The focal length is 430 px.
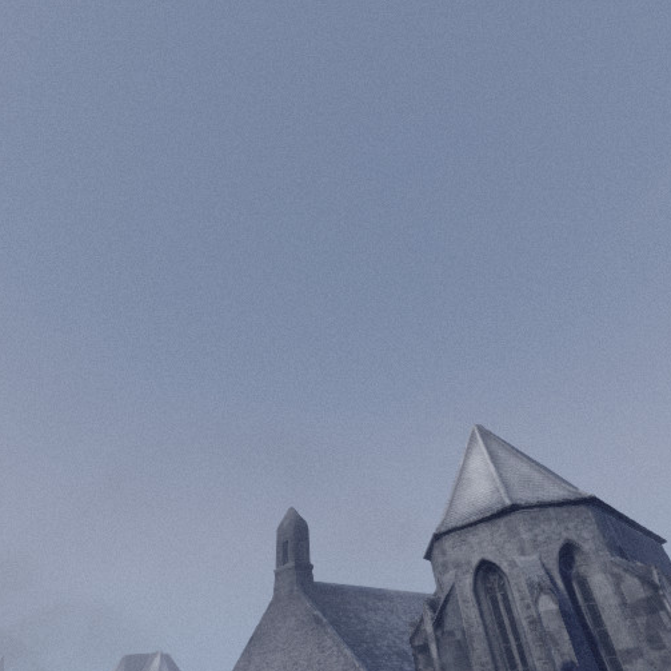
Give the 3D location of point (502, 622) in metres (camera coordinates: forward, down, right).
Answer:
(11.66, 8.82, 5.01)

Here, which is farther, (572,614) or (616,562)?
(616,562)

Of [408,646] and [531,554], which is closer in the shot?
[531,554]

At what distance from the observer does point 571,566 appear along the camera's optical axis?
11.9 metres

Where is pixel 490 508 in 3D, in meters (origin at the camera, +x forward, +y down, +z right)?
(13.07, 5.91, 5.06)

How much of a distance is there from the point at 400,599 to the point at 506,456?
17.8 metres

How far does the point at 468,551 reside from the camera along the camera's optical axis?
12.9m

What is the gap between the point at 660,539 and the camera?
58.1 ft

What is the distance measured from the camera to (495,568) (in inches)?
487

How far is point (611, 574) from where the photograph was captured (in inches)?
448

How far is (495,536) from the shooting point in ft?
41.2

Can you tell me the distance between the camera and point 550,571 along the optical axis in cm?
1134

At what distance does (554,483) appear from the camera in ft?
45.6

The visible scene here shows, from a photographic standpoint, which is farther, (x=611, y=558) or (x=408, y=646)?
(x=408, y=646)

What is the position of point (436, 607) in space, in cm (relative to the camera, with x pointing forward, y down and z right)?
(1212, 860, 313)

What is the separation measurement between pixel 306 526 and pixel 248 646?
269 inches

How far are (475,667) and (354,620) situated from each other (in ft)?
39.2

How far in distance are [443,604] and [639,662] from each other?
203 inches

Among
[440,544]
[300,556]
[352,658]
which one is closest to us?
[440,544]

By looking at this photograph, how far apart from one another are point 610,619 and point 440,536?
16.9ft

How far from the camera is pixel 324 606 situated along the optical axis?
841 inches

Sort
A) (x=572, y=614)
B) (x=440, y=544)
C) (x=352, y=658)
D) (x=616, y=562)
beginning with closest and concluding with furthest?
(x=572, y=614) → (x=616, y=562) → (x=440, y=544) → (x=352, y=658)

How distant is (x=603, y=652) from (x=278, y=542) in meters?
18.2
